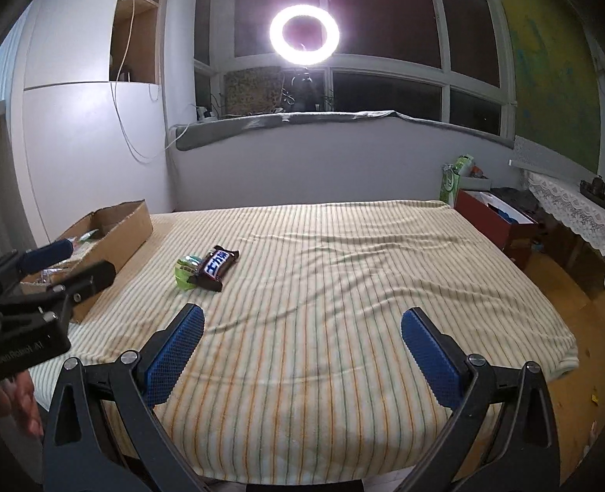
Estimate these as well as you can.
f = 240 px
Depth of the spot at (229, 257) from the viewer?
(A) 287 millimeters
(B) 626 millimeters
A
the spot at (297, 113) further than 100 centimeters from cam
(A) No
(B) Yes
A
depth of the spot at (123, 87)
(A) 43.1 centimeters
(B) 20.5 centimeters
A
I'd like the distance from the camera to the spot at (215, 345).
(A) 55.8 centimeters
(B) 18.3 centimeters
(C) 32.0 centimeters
B
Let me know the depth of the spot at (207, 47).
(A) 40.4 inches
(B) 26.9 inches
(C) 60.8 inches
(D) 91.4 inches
A
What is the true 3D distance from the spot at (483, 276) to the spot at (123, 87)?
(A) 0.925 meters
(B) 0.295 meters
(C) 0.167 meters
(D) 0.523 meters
A
